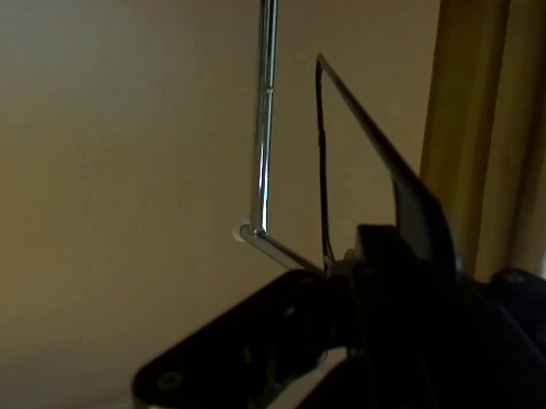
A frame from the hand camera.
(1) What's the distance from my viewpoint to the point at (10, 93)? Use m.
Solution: 0.759 m.
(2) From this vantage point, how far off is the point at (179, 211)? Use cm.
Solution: 99.3 cm.
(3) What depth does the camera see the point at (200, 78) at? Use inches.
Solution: 35.5 in.
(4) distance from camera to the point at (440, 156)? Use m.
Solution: 1.196 m.
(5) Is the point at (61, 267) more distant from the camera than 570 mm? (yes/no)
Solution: Yes.
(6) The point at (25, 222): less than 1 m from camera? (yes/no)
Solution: Yes.
